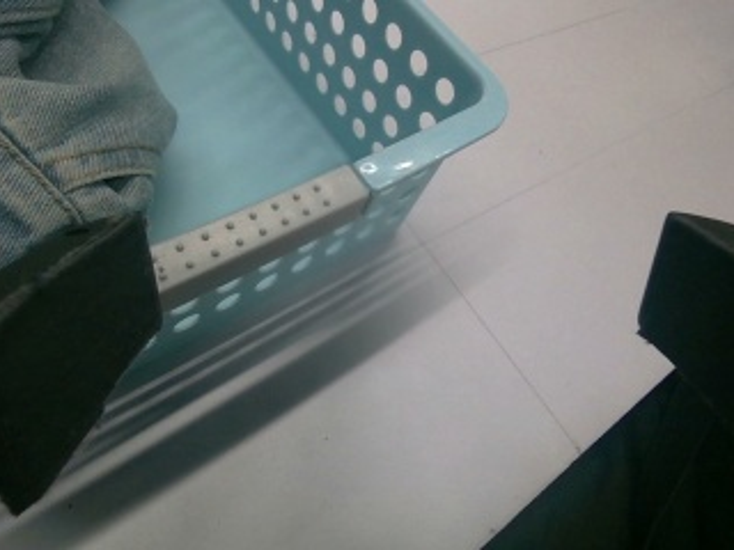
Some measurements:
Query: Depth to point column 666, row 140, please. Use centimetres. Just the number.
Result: 30.7
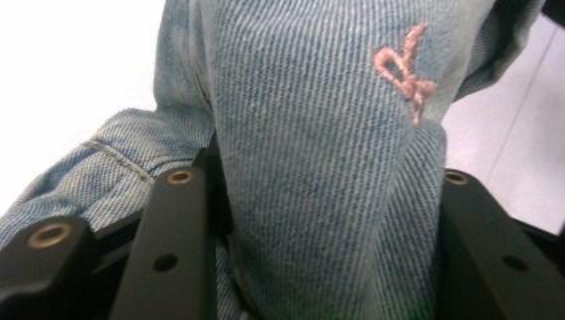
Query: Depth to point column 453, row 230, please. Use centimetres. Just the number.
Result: 6.1
